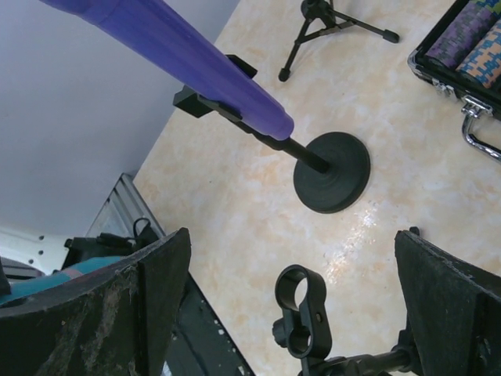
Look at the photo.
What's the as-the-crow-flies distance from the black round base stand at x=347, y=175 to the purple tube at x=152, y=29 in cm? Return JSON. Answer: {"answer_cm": 28.1}
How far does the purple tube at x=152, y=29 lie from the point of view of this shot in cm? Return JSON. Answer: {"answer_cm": 18.8}
